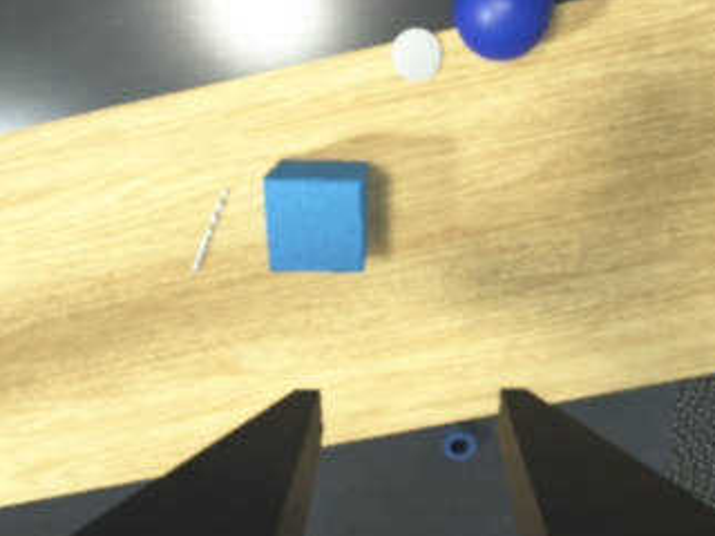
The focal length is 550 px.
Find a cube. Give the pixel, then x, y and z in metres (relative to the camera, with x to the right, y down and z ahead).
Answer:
(316, 215), at (-0.017, -0.023, 0.250)

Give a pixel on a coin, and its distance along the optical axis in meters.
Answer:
[416, 54], 0.260 meters

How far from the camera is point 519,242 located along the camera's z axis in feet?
0.963

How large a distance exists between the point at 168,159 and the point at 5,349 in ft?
0.517

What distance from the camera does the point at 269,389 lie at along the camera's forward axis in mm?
341

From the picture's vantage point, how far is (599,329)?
310 mm

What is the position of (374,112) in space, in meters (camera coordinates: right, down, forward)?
(0.010, -0.077, 0.273)

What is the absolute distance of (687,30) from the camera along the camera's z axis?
24.7cm

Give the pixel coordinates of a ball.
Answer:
(503, 7)

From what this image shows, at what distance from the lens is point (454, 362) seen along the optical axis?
32.5 centimetres

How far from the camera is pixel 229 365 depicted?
33.6 centimetres

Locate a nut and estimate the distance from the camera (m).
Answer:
[461,447], 0.344 m

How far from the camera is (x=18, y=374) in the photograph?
0.348m

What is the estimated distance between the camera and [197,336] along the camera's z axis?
330 millimetres

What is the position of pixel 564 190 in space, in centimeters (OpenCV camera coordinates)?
(11.0, -4.0, 28.1)

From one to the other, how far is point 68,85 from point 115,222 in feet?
0.228
